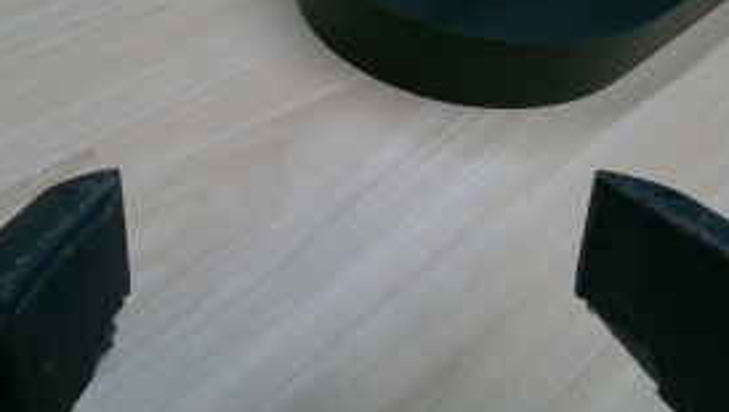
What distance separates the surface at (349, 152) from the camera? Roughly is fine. About 0.20 meters.
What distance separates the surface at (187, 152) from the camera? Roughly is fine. About 0.19 meters.
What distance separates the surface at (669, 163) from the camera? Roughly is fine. About 0.20 meters.
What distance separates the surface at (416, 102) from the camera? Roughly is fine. About 0.21 meters.
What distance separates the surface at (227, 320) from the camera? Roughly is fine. About 0.16 meters.
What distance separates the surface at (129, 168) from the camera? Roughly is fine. About 0.18 meters.
